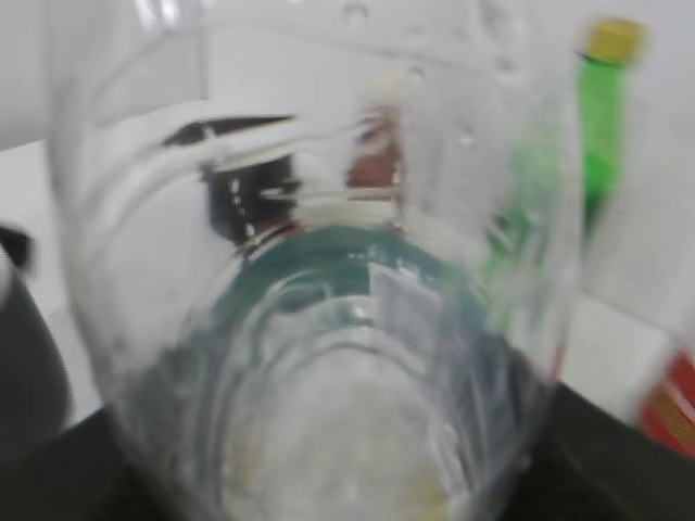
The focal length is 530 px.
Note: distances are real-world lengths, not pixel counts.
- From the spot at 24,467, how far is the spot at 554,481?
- That's roughly 64 millimetres.
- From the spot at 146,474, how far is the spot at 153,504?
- That's roughly 4 millimetres.
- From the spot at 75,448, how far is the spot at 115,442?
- That's roughly 5 millimetres.
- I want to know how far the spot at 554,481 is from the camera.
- Around 63 millimetres.
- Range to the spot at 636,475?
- Close to 62 millimetres.
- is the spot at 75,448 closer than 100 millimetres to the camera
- Yes.
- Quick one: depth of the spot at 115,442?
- I'd say 72 millimetres.
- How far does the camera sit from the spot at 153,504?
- Approximately 65 millimetres.
